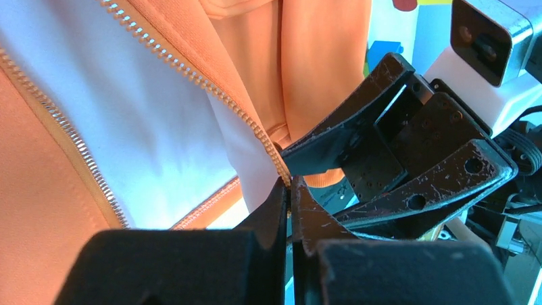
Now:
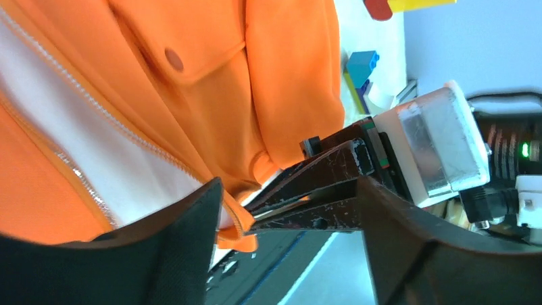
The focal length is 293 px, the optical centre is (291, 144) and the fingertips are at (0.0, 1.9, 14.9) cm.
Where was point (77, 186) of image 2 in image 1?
[76, 162]
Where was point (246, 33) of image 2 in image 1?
out of view
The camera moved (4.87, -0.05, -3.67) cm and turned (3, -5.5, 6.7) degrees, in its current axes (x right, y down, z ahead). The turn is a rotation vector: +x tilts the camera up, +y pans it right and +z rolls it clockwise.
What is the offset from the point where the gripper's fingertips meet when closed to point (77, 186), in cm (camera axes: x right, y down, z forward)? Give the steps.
In image 1: (76, 162)
Lens distortion: small
Without the rotation = (76, 162) rotated by (-3, 5.5, -6.7) degrees = (119, 198)
Shift in x = 119 − 77 = 42 px
Pixels from centre = 119 − 291 = -172 px
Depth = (focal length × move right − pixels from centre × move ahead) / shift = (293 × 4.87 − (-172) × (-3.67)) / 42 = (1426.91 − 631.24) / 42 = 795.67 / 42 = 18.9 cm
Right of the camera ≈ -14.0 cm
Down from the camera ≈ 2.8 cm
Offset = (right, down, depth) − fingertips = (-14.0, 2.8, 18.9) − (0.0, 1.9, 14.9) = (-14.0, 0.9, 4.0) cm
Between the fingers? no
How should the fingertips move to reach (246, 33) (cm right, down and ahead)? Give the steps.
In image 1: out of view, so can't triangulate
Estimated depth ≈ 27.7 cm
Right of the camera = (x − centre x) × depth / focal length = (246 − 291) × 27.7 / 293 = -4.3 cm
Down from the camera = (y − centre y) × depth / focal length = (33 − 144) × 27.7 / 293 = -10.5 cm
Offset = (right, down, depth) − fingertips = (-4.3, -10.5, 27.7) − (0.0, 1.9, 14.9) = (-4.3, -12.4, 12.8) cm
Between the fingers? no
